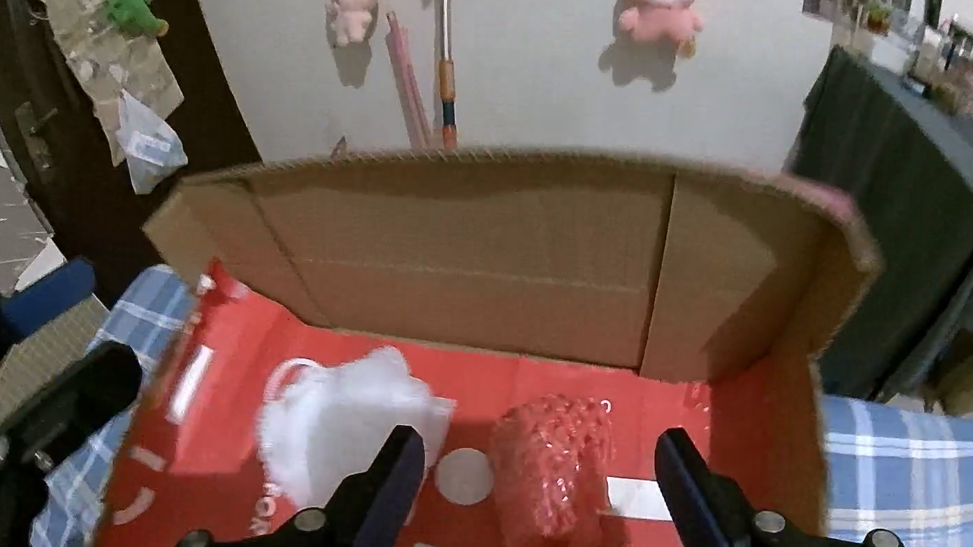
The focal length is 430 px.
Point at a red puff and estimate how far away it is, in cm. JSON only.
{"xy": [551, 472], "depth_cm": 16.5}
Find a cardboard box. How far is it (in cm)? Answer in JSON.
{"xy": [471, 271], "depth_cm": 20.4}
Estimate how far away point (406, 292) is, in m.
0.229
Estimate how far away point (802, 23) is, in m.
0.651
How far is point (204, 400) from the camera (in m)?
0.217
